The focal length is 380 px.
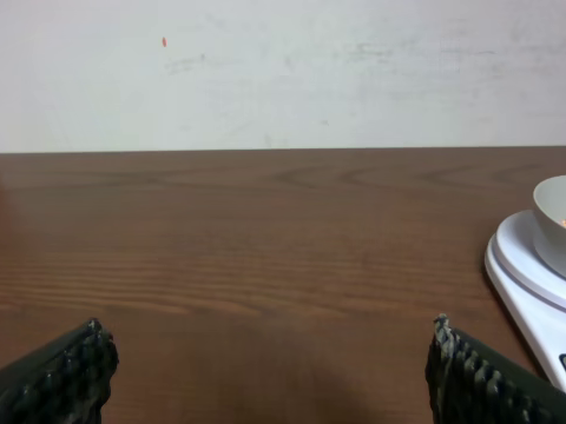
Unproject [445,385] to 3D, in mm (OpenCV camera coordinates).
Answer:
(39, 42, 92)

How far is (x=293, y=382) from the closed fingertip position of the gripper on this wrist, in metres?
0.189

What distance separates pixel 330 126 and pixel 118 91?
1.086 ft

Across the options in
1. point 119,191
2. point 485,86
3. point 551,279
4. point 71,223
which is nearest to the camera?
point 551,279

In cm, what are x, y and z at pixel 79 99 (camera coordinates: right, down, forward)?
(-31.8, -17.6, 58.8)

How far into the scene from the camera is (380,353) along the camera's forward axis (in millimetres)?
282

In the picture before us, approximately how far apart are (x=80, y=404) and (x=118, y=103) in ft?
1.931

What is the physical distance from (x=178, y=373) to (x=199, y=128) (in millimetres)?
422

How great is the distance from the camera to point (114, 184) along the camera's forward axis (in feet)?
1.728

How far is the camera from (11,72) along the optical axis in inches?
22.43

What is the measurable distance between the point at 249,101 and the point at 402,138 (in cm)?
24.4

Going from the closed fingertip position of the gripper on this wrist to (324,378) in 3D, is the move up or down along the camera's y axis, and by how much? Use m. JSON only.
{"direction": "down", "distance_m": 0.082}

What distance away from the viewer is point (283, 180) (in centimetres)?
51.7

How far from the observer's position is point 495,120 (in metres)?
0.579

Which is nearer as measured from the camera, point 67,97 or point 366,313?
point 366,313

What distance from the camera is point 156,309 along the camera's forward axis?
324mm

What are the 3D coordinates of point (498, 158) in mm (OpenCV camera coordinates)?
(310, -78, 556)

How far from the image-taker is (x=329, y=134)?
60.2 cm

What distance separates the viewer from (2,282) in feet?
1.177

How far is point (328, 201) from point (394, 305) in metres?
0.176

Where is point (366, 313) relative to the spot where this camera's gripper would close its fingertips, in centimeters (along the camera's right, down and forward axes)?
(7.1, 5.0, 22.0)

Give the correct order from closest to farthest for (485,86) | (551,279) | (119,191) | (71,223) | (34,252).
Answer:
1. (551,279)
2. (34,252)
3. (71,223)
4. (119,191)
5. (485,86)

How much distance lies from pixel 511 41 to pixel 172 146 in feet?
1.695

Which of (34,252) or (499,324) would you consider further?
(34,252)

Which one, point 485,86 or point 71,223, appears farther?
point 485,86

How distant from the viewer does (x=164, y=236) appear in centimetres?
41.6

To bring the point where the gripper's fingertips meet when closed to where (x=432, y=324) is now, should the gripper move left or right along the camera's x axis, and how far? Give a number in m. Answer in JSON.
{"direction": "right", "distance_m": 0.121}
